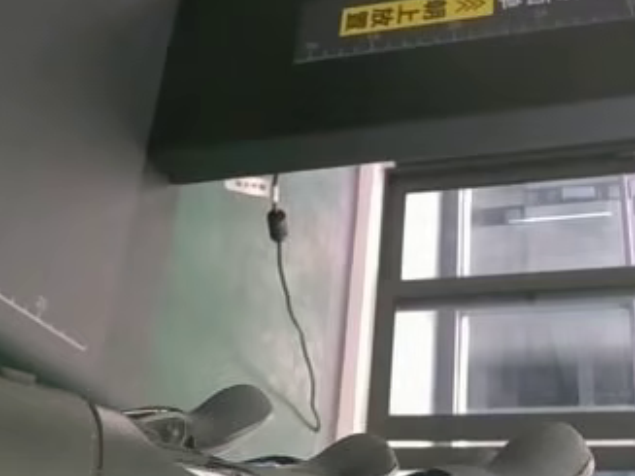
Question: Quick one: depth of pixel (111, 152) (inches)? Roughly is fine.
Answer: 19 inches

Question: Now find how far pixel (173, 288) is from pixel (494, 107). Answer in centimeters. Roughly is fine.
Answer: 24 centimeters

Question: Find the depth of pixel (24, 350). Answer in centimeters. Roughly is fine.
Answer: 40 centimeters

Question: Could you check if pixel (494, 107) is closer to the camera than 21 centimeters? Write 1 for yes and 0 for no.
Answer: 0

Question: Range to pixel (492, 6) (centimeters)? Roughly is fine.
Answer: 47 centimeters

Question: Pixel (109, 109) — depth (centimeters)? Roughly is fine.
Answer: 49 centimeters

